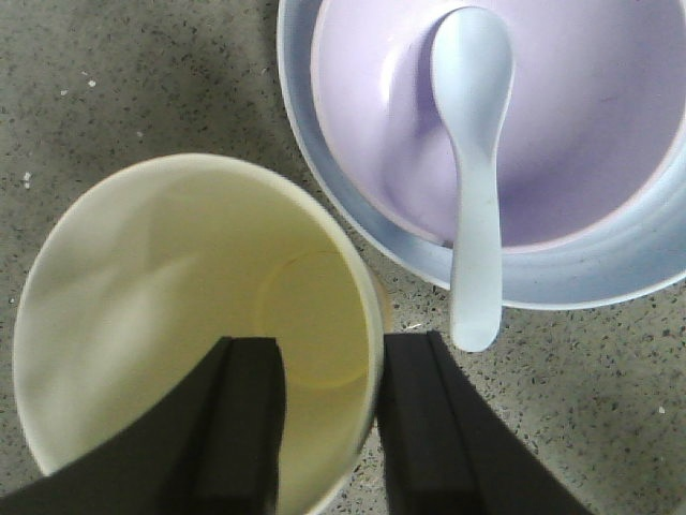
[request] Point (500, 339) vs the brown paper cup @ (161, 322): is the first one farther from the camera? Write 1 for yes and 0 for no.
[reply] 1
[request] Which is farther away in this picture, point (280, 433) or point (28, 252)? Use a full sentence.
[reply] Of point (280, 433) and point (28, 252), the more distant from the viewpoint is point (28, 252).
[request] How far does the camera sit from point (489, 100)? Report lengths in cm. Tell me briefly.
[reply] From the lens, point (489, 100) is about 22.4cm away.
[request] Could you tell me how far apart the brown paper cup @ (161, 322) and point (297, 340) really are? Report lengths in cm. Use a full sentence.
[reply] The real-world distance between the brown paper cup @ (161, 322) and point (297, 340) is approximately 5.4cm.
